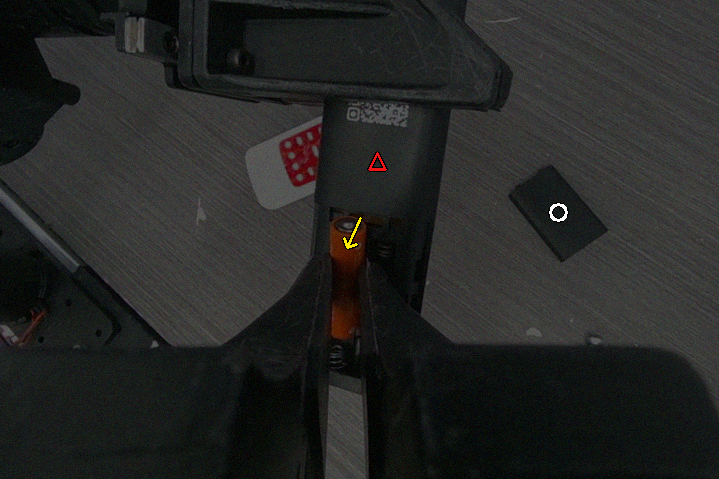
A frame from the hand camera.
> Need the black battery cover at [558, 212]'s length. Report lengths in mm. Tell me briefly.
It comes to about 61 millimeters.
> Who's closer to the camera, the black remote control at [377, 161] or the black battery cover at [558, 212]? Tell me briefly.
Closer: the black remote control
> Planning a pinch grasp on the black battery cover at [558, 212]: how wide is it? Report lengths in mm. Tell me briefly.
Approximately 39 millimeters.
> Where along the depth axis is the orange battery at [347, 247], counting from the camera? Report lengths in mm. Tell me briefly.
Its depth is about 131 millimeters.
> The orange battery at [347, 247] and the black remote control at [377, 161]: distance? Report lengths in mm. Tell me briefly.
Around 27 millimeters, point to point.
